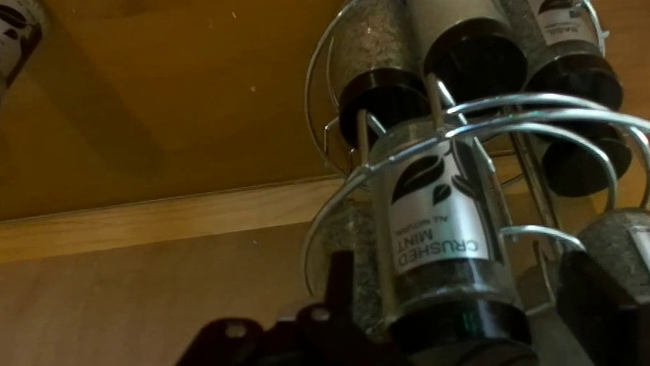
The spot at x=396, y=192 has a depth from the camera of 18.0cm.
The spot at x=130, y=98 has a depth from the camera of 36.1cm.
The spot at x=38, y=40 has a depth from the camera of 30.8cm.
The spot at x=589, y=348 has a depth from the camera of 13.7cm.
